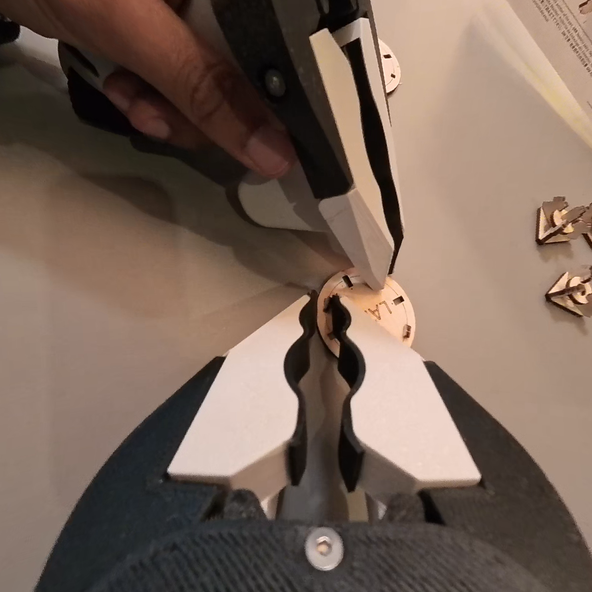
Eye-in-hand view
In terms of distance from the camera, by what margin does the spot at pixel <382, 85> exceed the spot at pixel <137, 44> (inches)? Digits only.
1.8

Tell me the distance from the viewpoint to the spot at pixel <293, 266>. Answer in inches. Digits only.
6.4

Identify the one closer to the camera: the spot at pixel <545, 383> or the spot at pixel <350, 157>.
spot at pixel <350, 157>

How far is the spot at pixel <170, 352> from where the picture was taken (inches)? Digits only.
5.4

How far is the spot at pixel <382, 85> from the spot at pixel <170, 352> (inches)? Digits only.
5.7

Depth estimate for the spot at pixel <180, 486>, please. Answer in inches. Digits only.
2.4

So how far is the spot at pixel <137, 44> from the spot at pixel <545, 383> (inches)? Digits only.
9.1

